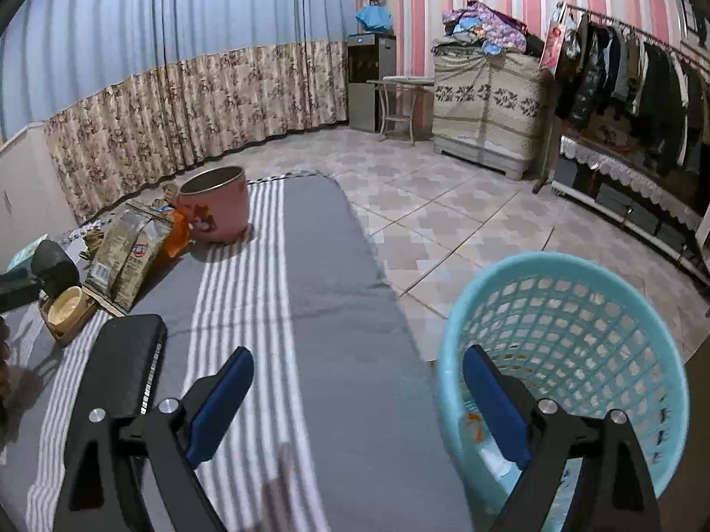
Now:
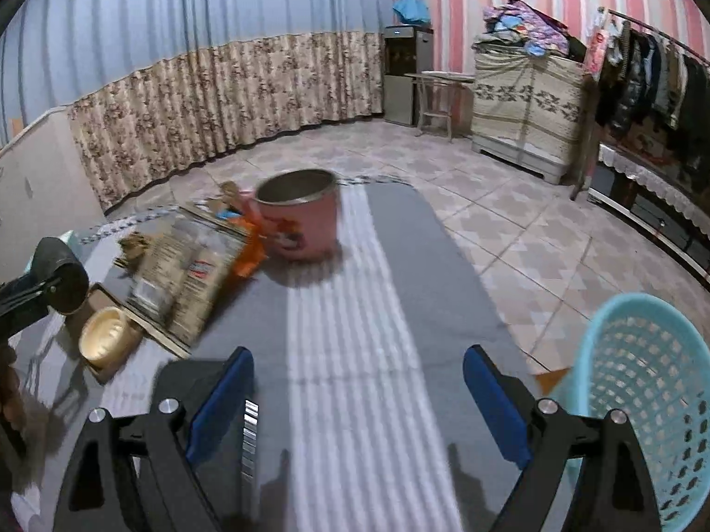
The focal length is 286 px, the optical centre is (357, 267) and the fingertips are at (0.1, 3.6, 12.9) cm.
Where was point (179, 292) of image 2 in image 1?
[122, 268]
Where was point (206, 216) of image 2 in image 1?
[145, 209]
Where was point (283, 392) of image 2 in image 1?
[186, 338]
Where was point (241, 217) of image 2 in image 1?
[174, 210]
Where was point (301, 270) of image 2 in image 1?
[217, 249]
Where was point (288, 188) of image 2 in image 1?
[205, 181]
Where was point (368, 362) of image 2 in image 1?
[250, 313]
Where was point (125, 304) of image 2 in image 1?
[84, 284]
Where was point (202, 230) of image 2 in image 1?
[141, 220]
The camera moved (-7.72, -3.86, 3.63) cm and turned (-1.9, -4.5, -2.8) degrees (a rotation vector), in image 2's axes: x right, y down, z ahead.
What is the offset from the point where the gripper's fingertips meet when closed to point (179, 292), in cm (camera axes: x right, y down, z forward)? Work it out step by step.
Match in image 1: (122, 268)
Lens distortion: too large to triangulate
Depth by eye ≈ 20.9 cm
Right of the camera ≈ -15.1 cm
Down from the camera ≈ 2.1 cm
Offset = (right, down, depth) - fingertips = (-15.1, 2.1, 20.9) - (0.1, 3.6, 12.9) = (-15.2, -1.5, 8.0) cm
If I closed now, would that point be between the fingertips? no
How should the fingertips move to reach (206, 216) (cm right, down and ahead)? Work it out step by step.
Match in image 1: (145, 209)
Lens distortion: too large to triangulate
Depth by eye ≈ 23.3 cm
Right of the camera ≈ -13.8 cm
Down from the camera ≈ -4.7 cm
Offset = (right, down, depth) - fingertips = (-13.8, -4.7, 23.3) - (0.1, 3.6, 12.9) = (-13.9, -8.3, 10.4) cm
If I closed now, would that point be between the fingertips? no
